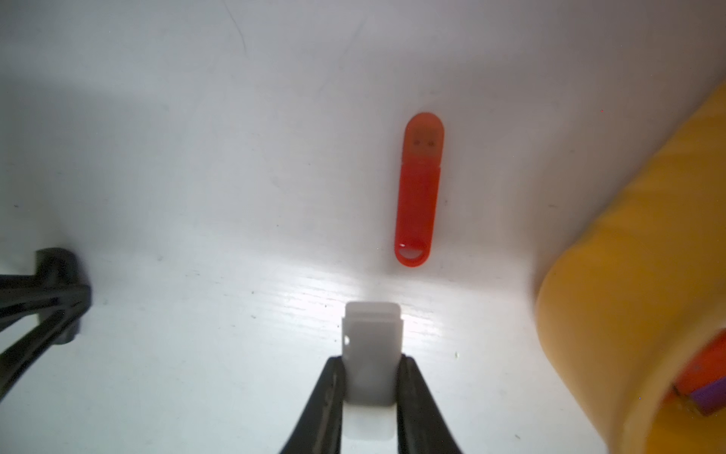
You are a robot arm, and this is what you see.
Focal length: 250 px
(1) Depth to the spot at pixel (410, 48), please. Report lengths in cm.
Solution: It's about 10.2 centimetres away.
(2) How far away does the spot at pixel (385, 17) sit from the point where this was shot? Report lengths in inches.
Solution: 3.9 inches, roughly.
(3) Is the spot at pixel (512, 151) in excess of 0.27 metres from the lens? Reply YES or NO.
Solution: NO.
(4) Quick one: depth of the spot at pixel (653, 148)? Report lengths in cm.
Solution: 10.5 centimetres.
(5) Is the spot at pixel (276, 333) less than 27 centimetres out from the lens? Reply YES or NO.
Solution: YES.
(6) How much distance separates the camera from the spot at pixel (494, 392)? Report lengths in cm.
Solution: Its depth is about 13.6 centimetres.
